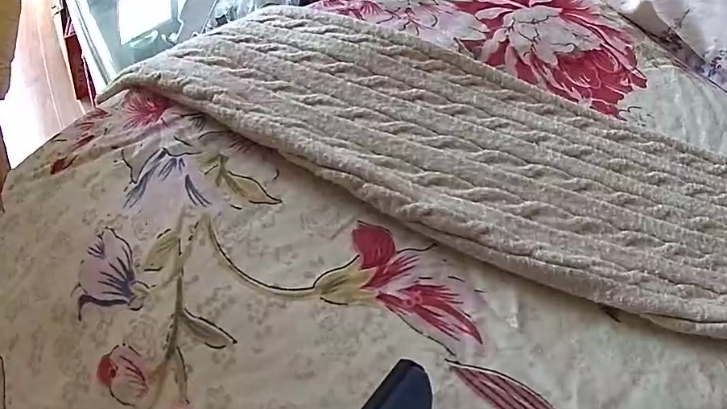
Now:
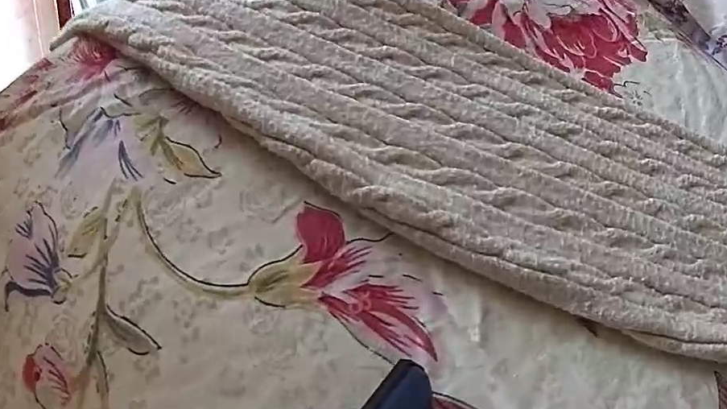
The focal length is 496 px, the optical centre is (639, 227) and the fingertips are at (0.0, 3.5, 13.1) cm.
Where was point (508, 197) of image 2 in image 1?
[533, 208]
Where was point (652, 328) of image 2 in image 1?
[667, 310]
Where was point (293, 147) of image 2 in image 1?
[346, 174]
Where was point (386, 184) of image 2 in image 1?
[429, 201]
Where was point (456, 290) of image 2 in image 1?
[495, 287]
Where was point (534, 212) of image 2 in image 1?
[557, 220]
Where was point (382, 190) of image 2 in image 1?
[426, 206]
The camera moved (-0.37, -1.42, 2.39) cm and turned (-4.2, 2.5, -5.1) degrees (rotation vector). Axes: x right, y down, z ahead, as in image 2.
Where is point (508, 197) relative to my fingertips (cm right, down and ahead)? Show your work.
In image 1: (533, 208)
Lens distortion: small
Without the rotation = (533, 208) rotated by (4.2, -2.5, 5.1) degrees = (513, 161)
Disparity in y = 161 - 197 = -36 px
Pixels from centre = 161 - 227 = -66 px
Depth = (focal length * move down - pixels from centre * move ahead) / disparity = (496 * (-1.42) - (-66) * 2.39) / (-36) = (-704.32 - (-157.74)) / (-36) = -546.58 / (-36) = 15.2 cm
Right of the camera = (x - centre x) * depth / focal length = (508 - 639) * 15.2 / 496 = -4.0 cm
Down from the camera = (y - centre y) * depth / focal length = (197 - 227) * 15.2 / 496 = -0.9 cm
From the fingertips = (right, down, depth) - fingertips = (-4.0, -0.9, 15.2) - (0.0, 3.5, 13.1) = (-4.0, -4.4, 2.1) cm
Is that point where the fingertips would close? no
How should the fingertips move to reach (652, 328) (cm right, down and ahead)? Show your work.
In image 1: (667, 310)
Lens distortion: small
Without the rotation = (667, 310) rotated by (4.2, -2.5, 5.1) degrees = (639, 274)
Disparity in y = 274 - 328 = -54 px
Pixels from centre = 274 - 227 = 47 px
Depth = (focal length * move down - pixels from centre * move ahead) / disparity = (496 * (-1.42) - 47 * 2.39) / (-54) = (-704.32 - 112.33) / (-54) = -816.65 / (-54) = 15.1 cm
Right of the camera = (x - centre x) * depth / focal length = (652 - 639) * 15.1 / 496 = 0.4 cm
Down from the camera = (y - centre y) * depth / focal length = (328 - 227) * 15.1 / 496 = 3.1 cm
From the fingertips = (right, down, depth) - fingertips = (0.4, 3.1, 15.1) - (0.0, 3.5, 13.1) = (0.4, -0.4, 2.0) cm
Is that point where the fingertips would close? no
